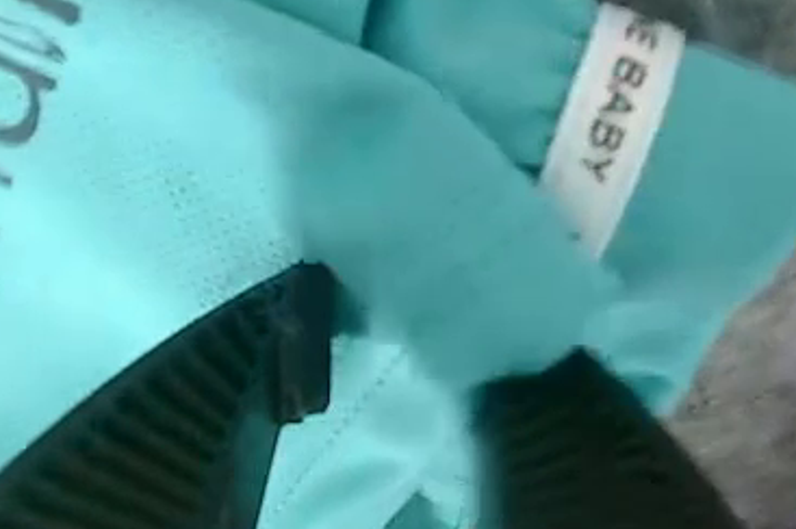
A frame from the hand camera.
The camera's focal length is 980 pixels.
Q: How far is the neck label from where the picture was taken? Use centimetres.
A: 12.3 centimeters
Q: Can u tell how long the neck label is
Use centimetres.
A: 2.7 centimeters
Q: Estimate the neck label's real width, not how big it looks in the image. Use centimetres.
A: 1.2 centimeters
